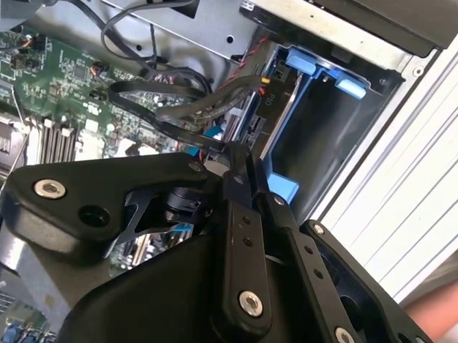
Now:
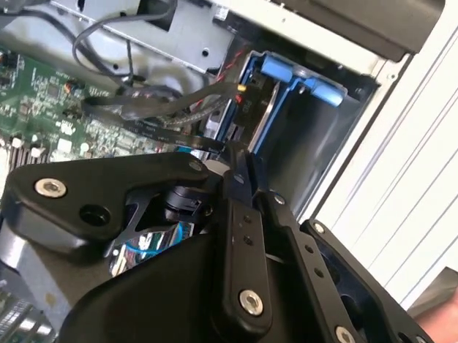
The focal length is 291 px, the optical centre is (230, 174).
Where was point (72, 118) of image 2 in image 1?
[98, 99]
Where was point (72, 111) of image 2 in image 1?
[98, 93]
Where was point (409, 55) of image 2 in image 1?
[436, 50]
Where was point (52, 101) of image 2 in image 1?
[79, 82]
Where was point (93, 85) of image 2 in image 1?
[117, 66]
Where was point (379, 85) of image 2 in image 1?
[404, 79]
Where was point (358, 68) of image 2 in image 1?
[384, 63]
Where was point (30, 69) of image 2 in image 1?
[57, 51]
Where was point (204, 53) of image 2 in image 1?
[228, 39]
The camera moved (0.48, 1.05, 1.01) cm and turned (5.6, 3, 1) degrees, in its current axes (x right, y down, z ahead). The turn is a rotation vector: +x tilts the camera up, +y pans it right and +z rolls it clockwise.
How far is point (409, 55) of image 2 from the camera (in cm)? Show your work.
Same point in image 1: (436, 50)
Lens distortion: small
Corrected for the turn = (436, 50) rotated by (-5.6, -3, -1) degrees = (405, 83)
Disparity in y = 83 - 55 = 28 px
Pixels from centre = 83 - 174 = -91 px
Depth = (focal length * move down - pixels from centre * move ahead) / disparity = (291 * 1.05 - (-91) * 1.01) / 28 = (305.55 - (-91.91)) / 28 = 397.46 / 28 = 14.2 cm
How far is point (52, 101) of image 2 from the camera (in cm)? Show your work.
Same point in image 1: (79, 82)
Lens distortion: small
Corrected for the turn = (79, 82) rotated by (-5.6, -3, -1) degrees = (62, 113)
Disparity in y = 113 - 101 = 12 px
Pixels from centre = 113 - 174 = -61 px
Depth = (focal length * move down - pixels from centre * move ahead) / disparity = (291 * 1.05 - (-61) * 1.01) / 12 = (305.55 - (-61.61)) / 12 = 367.16 / 12 = 30.6 cm
